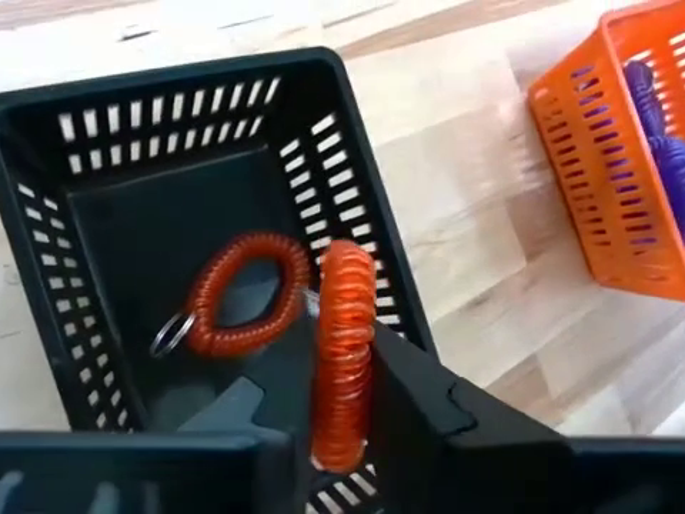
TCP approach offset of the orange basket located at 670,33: 21.0 centimeters
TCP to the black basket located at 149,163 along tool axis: 8.5 centimeters
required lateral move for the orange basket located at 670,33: right
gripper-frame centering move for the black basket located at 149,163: left: 6.9 centimeters, up: 3.0 centimeters
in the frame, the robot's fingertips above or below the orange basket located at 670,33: below
